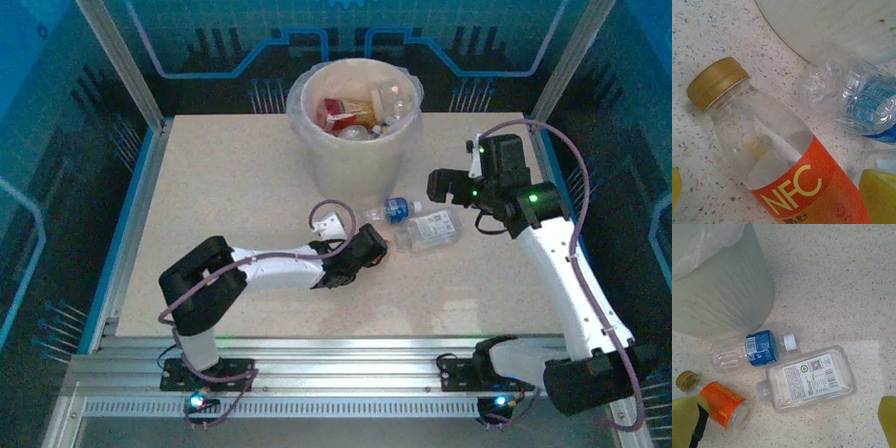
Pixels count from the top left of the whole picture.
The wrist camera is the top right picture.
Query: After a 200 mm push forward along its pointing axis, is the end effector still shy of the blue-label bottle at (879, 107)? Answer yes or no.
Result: no
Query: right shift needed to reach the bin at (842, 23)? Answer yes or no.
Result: yes
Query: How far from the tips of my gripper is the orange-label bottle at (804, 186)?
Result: 2.3 cm
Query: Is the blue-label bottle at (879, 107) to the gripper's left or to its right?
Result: right
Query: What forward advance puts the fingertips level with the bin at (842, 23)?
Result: 8.3 cm
